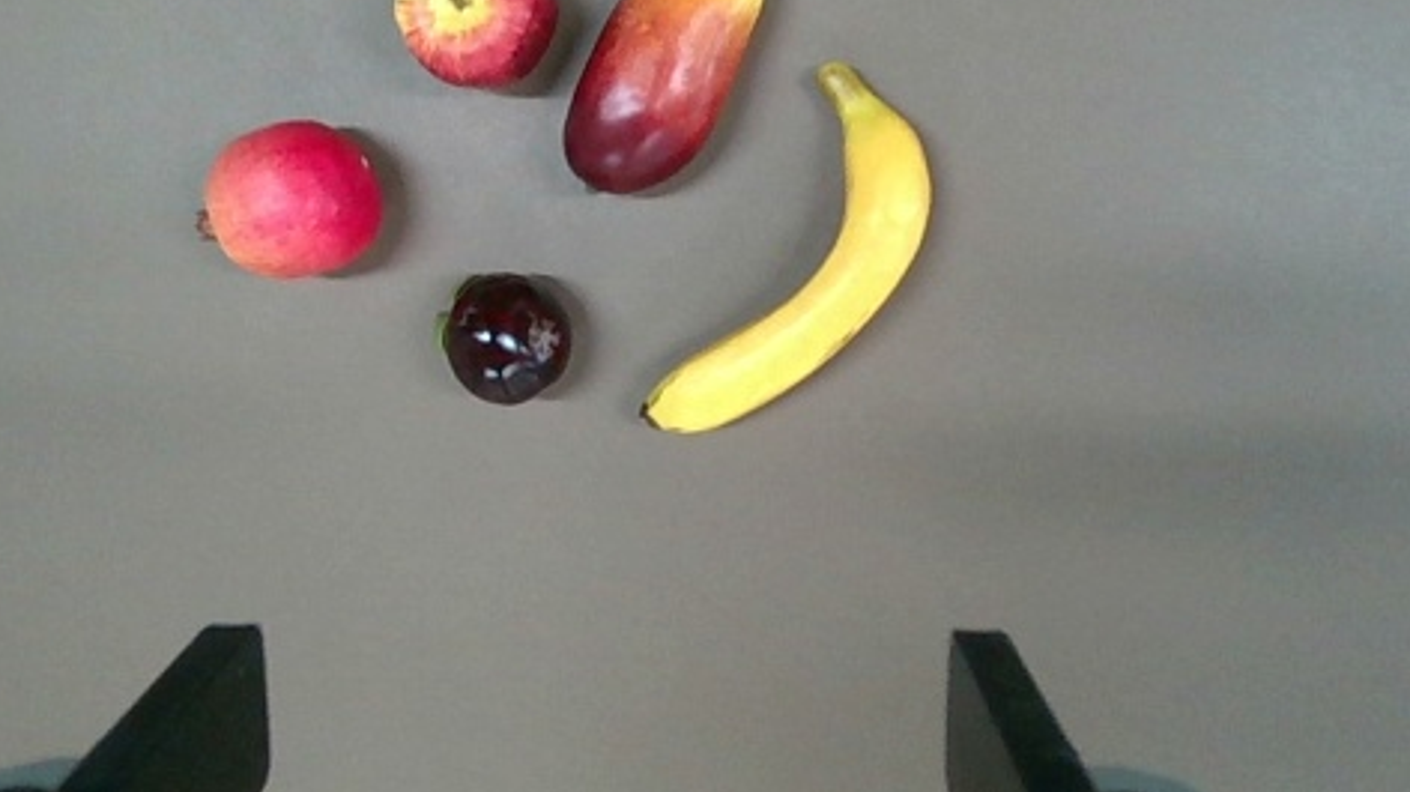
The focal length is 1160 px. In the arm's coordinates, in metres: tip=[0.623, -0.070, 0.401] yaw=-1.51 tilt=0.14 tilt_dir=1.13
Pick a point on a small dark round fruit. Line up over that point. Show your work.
Small dark round fruit: pixel (503, 336)
Going straight down, the gripper lands at: (754, 367)
Gap right in the picture ≈ -0.113 m
Gap up in the picture ≈ 0.017 m
Picture right, in the arm's axes = (cos(yaw), sin(yaw)) = (cos(-1.51), sin(-1.51)) = (0.061, -0.998)
Picture up, in the arm's axes = (-sin(yaw), cos(yaw)) = (0.998, 0.061)
Move = gap right * picture right + gap up * picture up = -0.113 * (0.061, -0.998) + 0.017 * (0.998, 0.061) = (0.010, 0.114) m
Goal = tip + move = (0.623, -0.070) + (0.010, 0.114) = (0.633, 0.044) m
Distance to move = sqrt(0.010^2 + 0.114^2) = 0.114 m
Already lined up (within 0.02 m)? 0.114 >= 0.02, so no
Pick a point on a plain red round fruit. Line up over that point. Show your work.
Plain red round fruit: pixel (294, 198)
Going straight down, the gripper lands at: (754, 367)
Gap right in the picture ≈ -0.204 m
Gap up in the picture ≈ 0.082 m
Picture right, in the arm's axes = (cos(yaw), sin(yaw)) = (cos(-1.51), sin(-1.51)) = (0.061, -0.998)
Picture up, in the arm's axes = (-sin(yaw), cos(yaw)) = (0.998, 0.061)
Move = gap right * picture right + gap up * picture up = -0.204 * (0.061, -0.998) + 0.082 * (0.998, 0.061) = (0.069, 0.209) m
Goal = tip + move = (0.623, -0.070) + (0.069, 0.209) = (0.692, 0.139) m
Distance to move = sqrt(0.069^2 + 0.209^2) = 0.220 m
Already lined up (within 0.02 m)? 0.220 >= 0.02, so no
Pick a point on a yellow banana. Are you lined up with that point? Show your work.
Yellow banana: pixel (855, 276)
Going straight down, the gripper lands at: (754, 367)
Gap right in the picture ≈ 0.047 m
Gap up in the picture ≈ 0.041 m
Picture right, in the arm's axes = (cos(yaw), sin(yaw)) = (cos(-1.51), sin(-1.51)) = (0.061, -0.998)
Picture up, in the arm's axes = (-sin(yaw), cos(yaw)) = (0.998, 0.061)
Move = gap right * picture right + gap up * picture up = 0.047 * (0.061, -0.998) + 0.041 * (0.998, 0.061) = (0.044, -0.044) m
Goal = tip + move = (0.623, -0.070) + (0.044, -0.044) = (0.667, -0.114) m
Distance to move = sqrt(0.044^2 + (-0.044)^2) = 0.062 m
Lined up (within 0.02 m)? 0.062 >= 0.02, so no
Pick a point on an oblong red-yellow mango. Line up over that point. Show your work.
Oblong red-yellow mango: pixel (661, 70)
Going straight down, the gripper lands at: (754, 367)
Gap right in the picture ≈ -0.036 m
Gap up in the picture ≈ 0.133 m
Picture right, in the arm's axes = (cos(yaw), sin(yaw)) = (cos(-1.51), sin(-1.51)) = (0.061, -0.998)
Picture up, in the arm's axes = (-sin(yaw), cos(yaw)) = (0.998, 0.061)
Move = gap right * picture right + gap up * picture up = -0.036 * (0.061, -0.998) + 0.133 * (0.998, 0.061) = (0.131, 0.044) m
Goal = tip + move = (0.623, -0.070) + (0.131, 0.044) = (0.754, -0.026) m
Distance to move = sqrt(0.131^2 + 0.044^2) = 0.138 m
Already lined up (within 0.02 m)? 0.138 >= 0.02, so no
